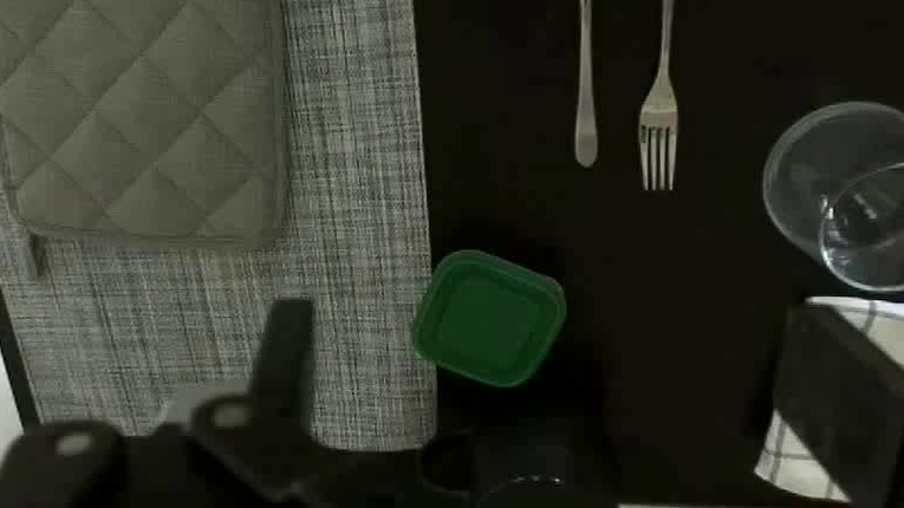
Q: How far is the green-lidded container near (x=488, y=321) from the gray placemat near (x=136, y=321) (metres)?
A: That's roughly 0.273 m.
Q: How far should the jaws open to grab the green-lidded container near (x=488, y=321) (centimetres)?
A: Best guess: 9.1 cm.
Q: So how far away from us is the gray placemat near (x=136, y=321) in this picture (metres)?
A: Approximately 0.663 m.
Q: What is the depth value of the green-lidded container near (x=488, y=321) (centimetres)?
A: Maybe 57.6 cm.
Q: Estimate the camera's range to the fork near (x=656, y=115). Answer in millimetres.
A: 533 mm, roughly.
